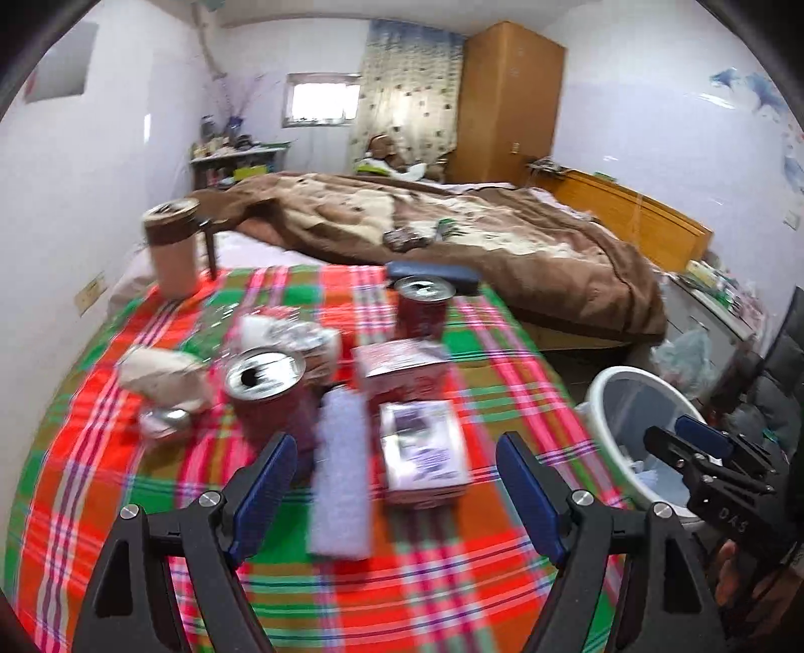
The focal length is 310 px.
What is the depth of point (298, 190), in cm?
113.5
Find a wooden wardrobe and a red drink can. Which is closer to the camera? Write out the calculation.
Wooden wardrobe: pixel (487, 150), depth ≈ 175.9 cm
Red drink can: pixel (425, 298), depth ≈ 25.2 cm
Depths: 25.2 < 175.9
Closer: red drink can
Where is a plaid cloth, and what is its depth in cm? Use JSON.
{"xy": [459, 579], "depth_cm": 15.1}
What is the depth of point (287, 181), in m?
1.291
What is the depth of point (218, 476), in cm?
18.4
